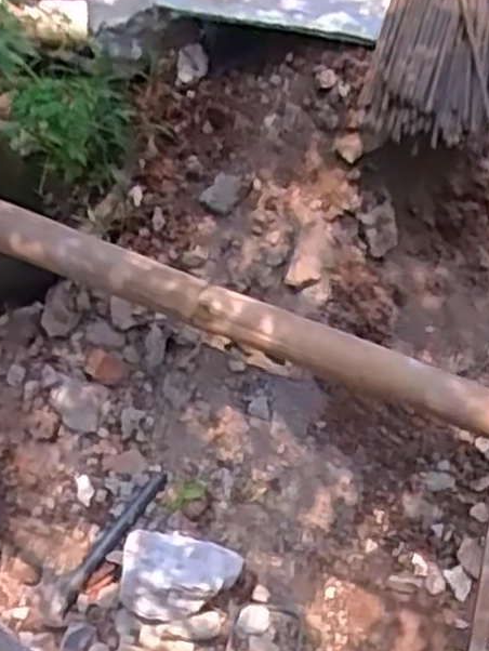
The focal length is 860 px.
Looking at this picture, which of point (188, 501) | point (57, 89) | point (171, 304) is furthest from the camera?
point (57, 89)

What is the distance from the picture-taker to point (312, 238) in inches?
53.32

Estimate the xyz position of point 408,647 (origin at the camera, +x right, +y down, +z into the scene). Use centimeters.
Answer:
(25.4, 50.0, 127.6)

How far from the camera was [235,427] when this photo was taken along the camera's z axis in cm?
141.1

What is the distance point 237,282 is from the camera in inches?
54.80

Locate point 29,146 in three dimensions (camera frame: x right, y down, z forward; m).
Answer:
(-0.356, -0.295, 1.500)

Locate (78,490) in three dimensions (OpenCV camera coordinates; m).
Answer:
(-0.285, 0.284, 1.474)

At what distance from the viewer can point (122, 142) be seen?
1.523 meters

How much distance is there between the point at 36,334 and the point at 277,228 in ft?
1.541

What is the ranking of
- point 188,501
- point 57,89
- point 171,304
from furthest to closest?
point 57,89 > point 188,501 > point 171,304

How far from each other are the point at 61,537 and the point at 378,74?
0.904 meters

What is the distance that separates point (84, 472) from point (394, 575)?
0.559m

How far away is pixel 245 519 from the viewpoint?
1375 millimetres

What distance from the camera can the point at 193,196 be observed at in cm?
144.6

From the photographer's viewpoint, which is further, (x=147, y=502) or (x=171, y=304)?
(x=147, y=502)

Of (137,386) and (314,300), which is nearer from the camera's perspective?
(314,300)

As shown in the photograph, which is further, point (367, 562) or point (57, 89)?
point (57, 89)

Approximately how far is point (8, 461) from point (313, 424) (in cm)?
54.5

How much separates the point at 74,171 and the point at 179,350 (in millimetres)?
359

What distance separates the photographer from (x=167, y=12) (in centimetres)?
152.8

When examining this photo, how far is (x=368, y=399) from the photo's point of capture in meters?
1.355

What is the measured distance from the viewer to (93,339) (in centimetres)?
148.2

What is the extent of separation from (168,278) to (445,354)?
460mm
